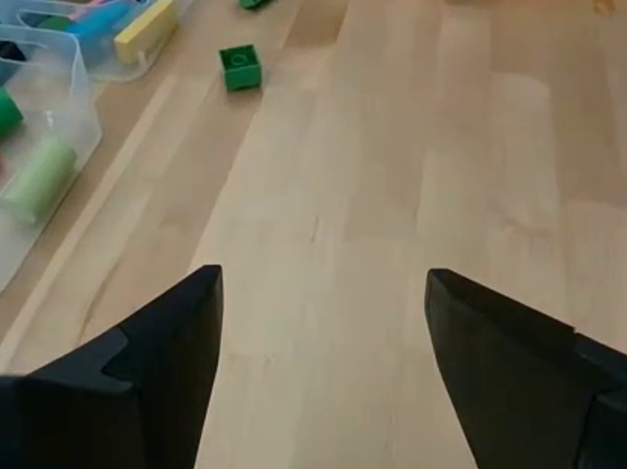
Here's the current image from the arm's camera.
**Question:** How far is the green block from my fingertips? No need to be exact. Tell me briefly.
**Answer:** Distance from the fingertips to the green block: 34 cm.

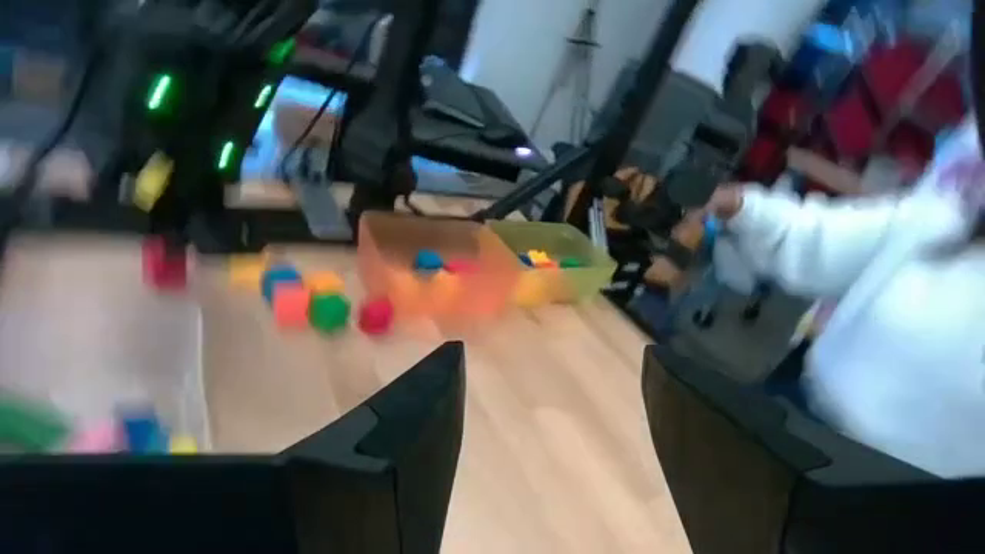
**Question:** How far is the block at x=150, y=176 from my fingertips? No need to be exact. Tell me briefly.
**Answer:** Distance from the fingertips to the block at x=150, y=176: 39 cm.

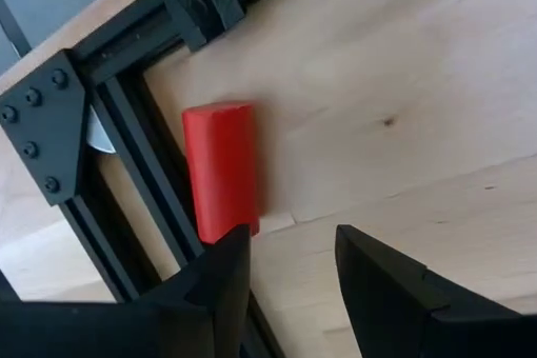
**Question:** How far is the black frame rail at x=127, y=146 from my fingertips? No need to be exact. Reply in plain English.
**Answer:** Distance from the fingertips to the black frame rail at x=127, y=146: 9 cm.

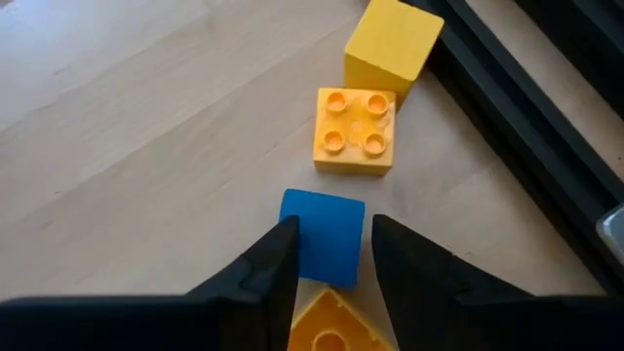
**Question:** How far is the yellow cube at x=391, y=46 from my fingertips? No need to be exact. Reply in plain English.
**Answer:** Distance from the fingertips to the yellow cube at x=391, y=46: 7 cm.

